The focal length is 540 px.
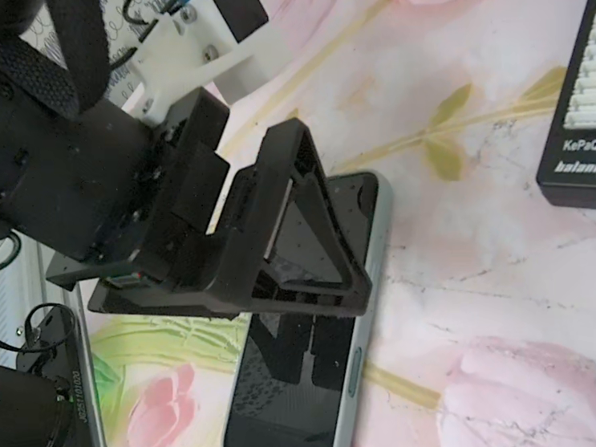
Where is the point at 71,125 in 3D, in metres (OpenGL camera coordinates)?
(-0.076, 0.030, -0.177)

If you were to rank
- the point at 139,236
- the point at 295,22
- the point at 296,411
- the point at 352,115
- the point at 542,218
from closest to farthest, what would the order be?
the point at 139,236
the point at 542,218
the point at 296,411
the point at 352,115
the point at 295,22

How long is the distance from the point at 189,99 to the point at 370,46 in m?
0.184

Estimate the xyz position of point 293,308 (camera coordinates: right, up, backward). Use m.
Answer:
(-0.002, -0.030, -0.202)

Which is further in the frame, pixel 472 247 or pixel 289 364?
pixel 289 364

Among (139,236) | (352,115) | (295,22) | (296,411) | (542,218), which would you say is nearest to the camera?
(139,236)

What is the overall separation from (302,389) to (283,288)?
0.074 meters

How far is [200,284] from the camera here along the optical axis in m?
0.179

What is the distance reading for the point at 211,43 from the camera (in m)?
0.195

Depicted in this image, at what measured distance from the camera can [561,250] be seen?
219 mm

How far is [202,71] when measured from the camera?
194mm

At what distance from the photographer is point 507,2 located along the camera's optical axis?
0.948 feet

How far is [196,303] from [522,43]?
7.77 inches

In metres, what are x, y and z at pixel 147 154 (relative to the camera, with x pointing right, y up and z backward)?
(-0.054, 0.023, -0.191)

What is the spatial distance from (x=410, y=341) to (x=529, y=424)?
0.059 meters

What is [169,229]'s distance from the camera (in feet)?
0.588

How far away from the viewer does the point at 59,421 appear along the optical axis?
0.365 m

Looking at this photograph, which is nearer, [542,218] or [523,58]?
[542,218]

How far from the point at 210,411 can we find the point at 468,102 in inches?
8.18

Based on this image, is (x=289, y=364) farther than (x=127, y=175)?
Yes

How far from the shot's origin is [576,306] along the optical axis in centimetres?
20.7

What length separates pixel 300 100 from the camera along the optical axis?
365 millimetres

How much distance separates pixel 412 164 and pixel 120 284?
16.1 centimetres
